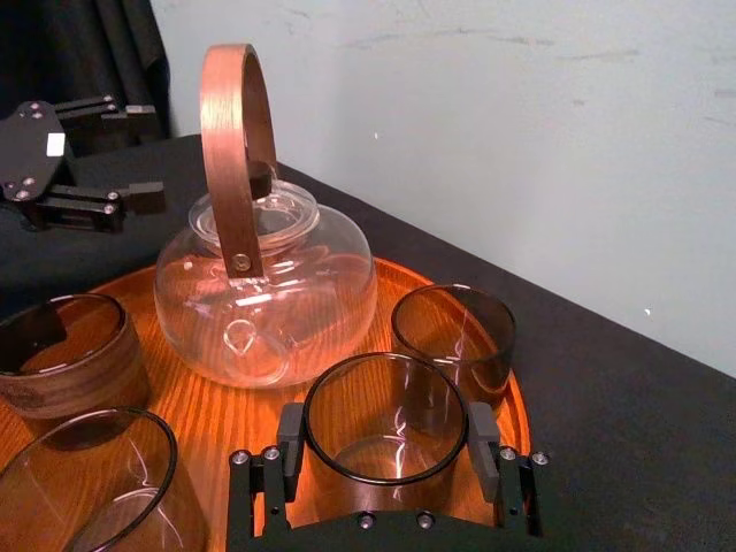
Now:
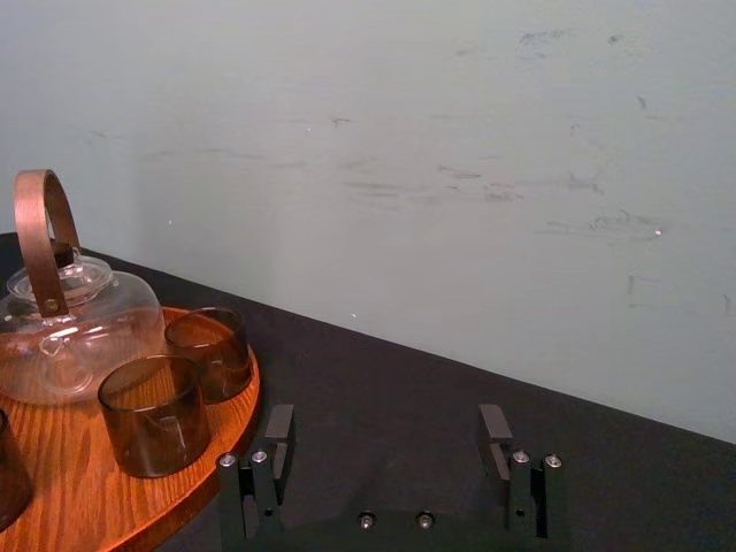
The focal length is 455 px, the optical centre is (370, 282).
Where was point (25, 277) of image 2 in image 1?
[209, 208]
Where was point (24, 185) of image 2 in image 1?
[216, 67]
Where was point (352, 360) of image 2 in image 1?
[659, 395]
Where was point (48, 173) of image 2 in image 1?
[249, 49]
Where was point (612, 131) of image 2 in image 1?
out of view
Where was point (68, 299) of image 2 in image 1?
[263, 251]
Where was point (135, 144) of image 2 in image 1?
[345, 26]
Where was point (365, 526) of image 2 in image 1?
on the gripper
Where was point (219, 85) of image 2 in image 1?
out of view
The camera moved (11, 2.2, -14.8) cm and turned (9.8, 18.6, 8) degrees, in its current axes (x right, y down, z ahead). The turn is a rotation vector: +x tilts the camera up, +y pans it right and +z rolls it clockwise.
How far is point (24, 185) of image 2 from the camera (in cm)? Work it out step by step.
Match in image 1: (216, 67)
Lens distortion: small
Corrected for the turn = (216, 67) rotated by (-9.8, -18.6, -8) degrees = (13, 162)
Shift in y = 162 - 185 = -23 px
Pixels from centre = 162 - 282 = -120 px
Depth = (focal length · move down - pixels from centre · move ahead) / shift = (455 · 2.2 - (-120) · (-14.8)) / (-23) = (1001 - 1776) / (-23) = -775 / (-23) = 33.7 cm
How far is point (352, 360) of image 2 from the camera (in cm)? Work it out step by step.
Match in image 1: (659, 395)
Lens distortion: small
Corrected for the turn = (659, 395) rotated by (-9.8, -18.6, -8) degrees = (507, 431)
Shift in x = 507 - 352 = 155 px
Pixels from centre = 507 - 370 = 137 px
Depth = (focal length · move right - pixels from centre · move ahead) / shift = (455 · 11 - 137 · (-14.8)) / 155 = (5005 - (-2027.6)) / 155 = 7032.6 / 155 = 45.4 cm
